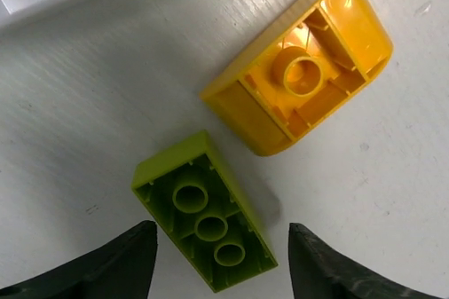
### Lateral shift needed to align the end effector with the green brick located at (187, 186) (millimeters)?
left 12 millimeters

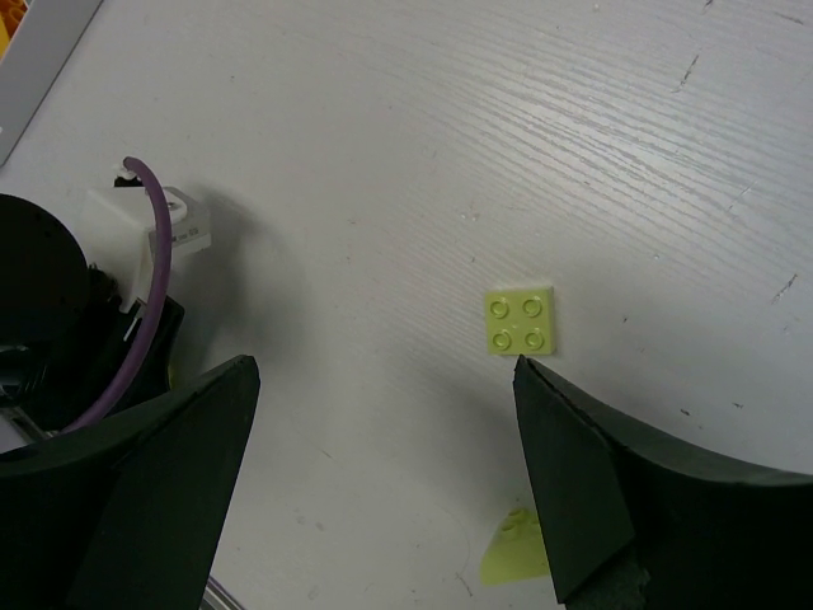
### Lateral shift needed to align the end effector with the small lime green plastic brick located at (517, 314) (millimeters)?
right 60 millimeters

